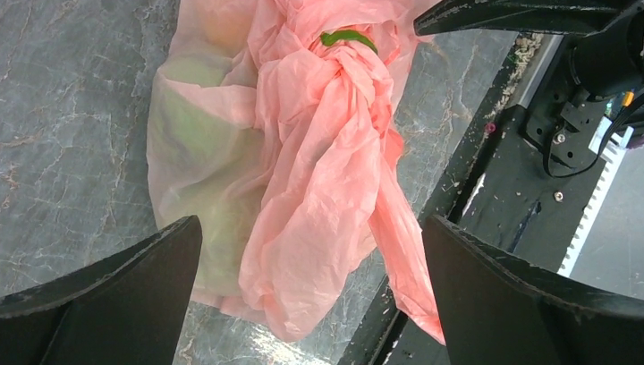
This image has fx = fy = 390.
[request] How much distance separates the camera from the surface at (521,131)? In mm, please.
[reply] 363 mm
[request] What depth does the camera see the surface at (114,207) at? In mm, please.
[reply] 279 mm
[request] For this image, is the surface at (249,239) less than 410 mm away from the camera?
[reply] Yes
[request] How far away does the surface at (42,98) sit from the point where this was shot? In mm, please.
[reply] 271 mm
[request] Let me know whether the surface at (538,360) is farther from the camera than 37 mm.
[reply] Yes
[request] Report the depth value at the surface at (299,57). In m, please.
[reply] 0.179 m
